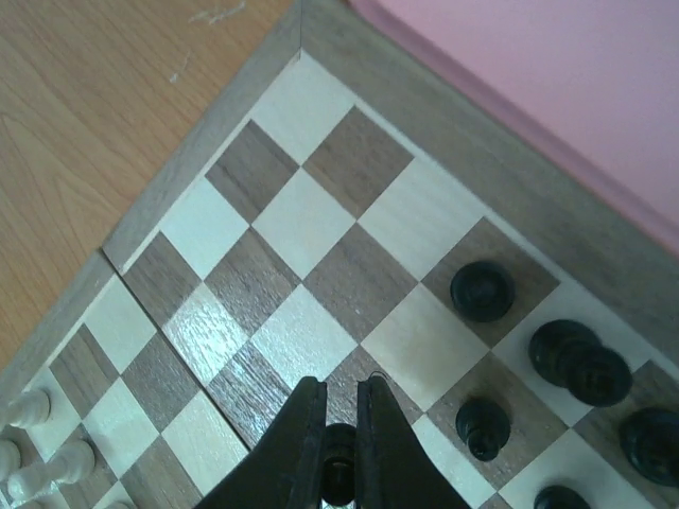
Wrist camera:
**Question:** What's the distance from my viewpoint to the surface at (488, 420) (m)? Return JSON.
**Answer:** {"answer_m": 0.119}

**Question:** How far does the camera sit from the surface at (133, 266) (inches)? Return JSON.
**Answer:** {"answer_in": 6.9}

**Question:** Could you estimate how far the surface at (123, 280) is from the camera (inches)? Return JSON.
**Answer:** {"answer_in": 7.0}

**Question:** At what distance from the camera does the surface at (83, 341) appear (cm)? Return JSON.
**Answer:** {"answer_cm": 18.2}

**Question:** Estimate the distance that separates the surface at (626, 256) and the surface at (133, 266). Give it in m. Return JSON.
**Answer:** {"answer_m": 0.180}

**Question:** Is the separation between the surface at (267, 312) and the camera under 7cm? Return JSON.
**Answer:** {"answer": false}

